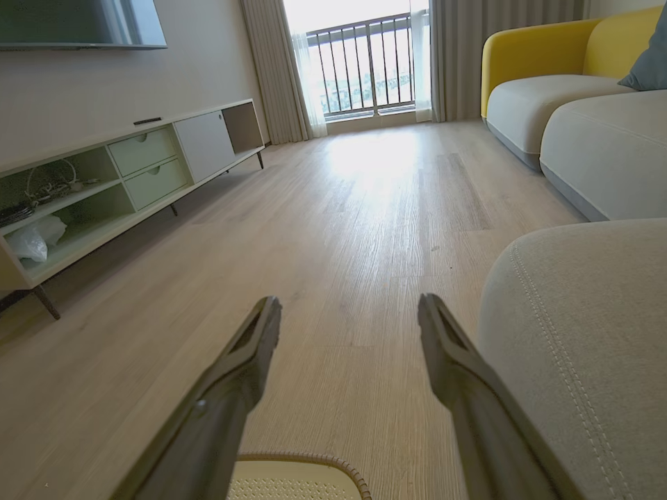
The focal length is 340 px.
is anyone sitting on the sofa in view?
No, there's nobody on the visible part of the sofa.
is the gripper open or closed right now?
Open
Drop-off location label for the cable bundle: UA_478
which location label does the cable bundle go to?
UA_478
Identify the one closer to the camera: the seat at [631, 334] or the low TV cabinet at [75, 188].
The seat
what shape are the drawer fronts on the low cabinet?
They're rectangular.
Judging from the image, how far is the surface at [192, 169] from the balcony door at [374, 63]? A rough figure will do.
Around 2.3 metres
